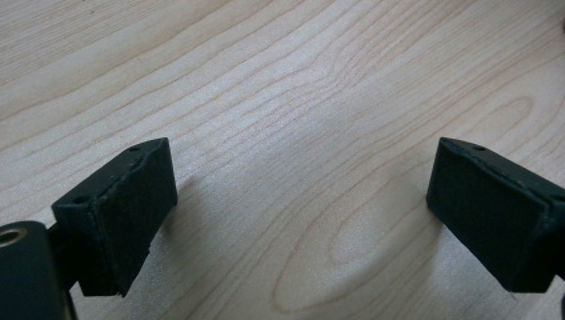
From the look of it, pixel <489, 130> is 0.11m from the camera.
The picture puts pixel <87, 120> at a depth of 0.11m.
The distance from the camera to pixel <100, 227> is 0.06m.
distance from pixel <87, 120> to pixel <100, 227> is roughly 0.07m
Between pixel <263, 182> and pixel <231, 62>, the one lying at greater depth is pixel <231, 62>.
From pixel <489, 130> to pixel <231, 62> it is 0.11m.
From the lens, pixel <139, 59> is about 0.12m away.
